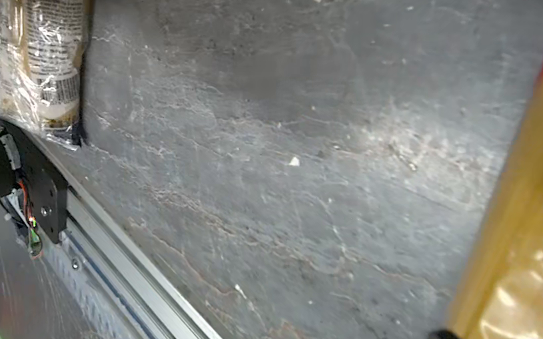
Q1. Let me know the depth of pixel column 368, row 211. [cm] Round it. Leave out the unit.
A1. 19

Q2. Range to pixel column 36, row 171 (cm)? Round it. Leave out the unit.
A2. 39

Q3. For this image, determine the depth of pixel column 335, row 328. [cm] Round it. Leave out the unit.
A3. 23

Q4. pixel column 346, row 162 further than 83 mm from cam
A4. yes

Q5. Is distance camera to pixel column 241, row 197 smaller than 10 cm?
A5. no

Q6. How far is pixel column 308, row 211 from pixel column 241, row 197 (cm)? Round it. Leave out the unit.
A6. 4

